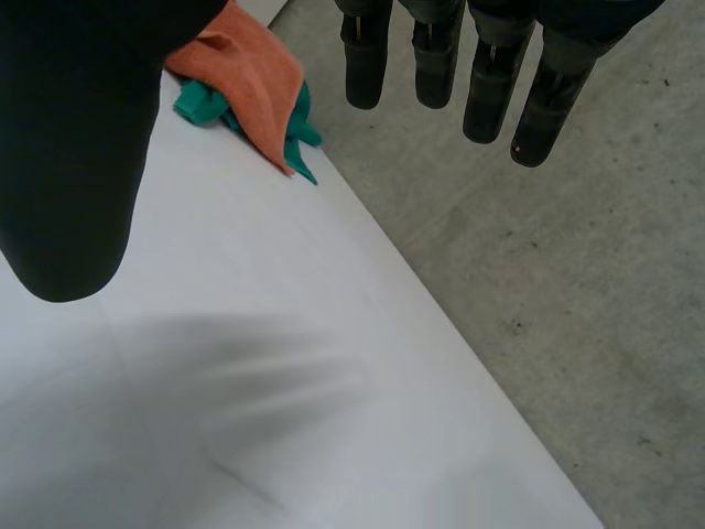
Please report the distance between the lens and the point at [650, 63]. Answer: Around 22.6 in
Pick the nearer of the point at [140, 453] and the orange towel near [259, 77]. Answer: The point at [140, 453]
What depth would a depth sensor at the camera report for the point at [198, 321]? Answer: Around 9.9 in
So how far away from us is the point at [627, 172] in this picture? Answer: Around 22.7 in
depth from camera for the point at [210, 462] Answer: Around 7.7 in
Looking at this photo, what's the depth of the point at [171, 289]? Answer: Around 9.9 in
Tell me the distance from the camera to the point at [521, 353]. Answer: Around 24.4 in
